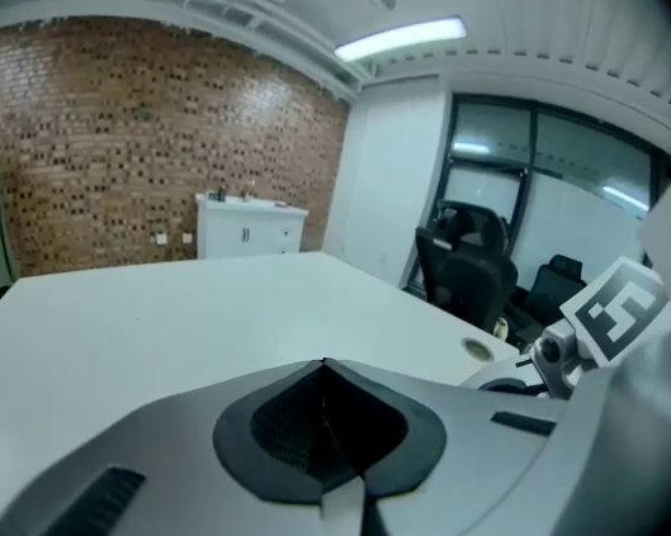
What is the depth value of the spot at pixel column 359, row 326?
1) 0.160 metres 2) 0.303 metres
2)
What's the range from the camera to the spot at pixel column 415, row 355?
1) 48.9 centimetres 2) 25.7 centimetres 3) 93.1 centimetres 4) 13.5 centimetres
2)
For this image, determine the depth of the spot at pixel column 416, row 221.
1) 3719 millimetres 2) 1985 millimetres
2)
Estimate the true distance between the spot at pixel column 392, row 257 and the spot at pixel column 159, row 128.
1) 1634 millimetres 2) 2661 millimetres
2)
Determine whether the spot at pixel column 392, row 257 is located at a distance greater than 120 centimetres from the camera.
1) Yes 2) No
1)
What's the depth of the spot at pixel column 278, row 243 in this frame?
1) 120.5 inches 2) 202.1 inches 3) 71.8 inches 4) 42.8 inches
3)
